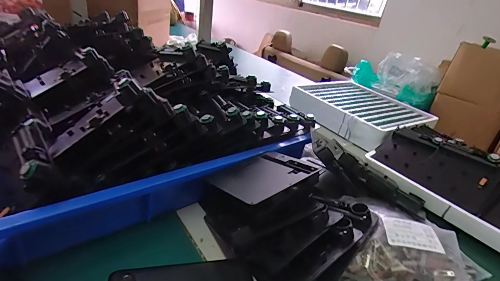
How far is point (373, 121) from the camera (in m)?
0.843
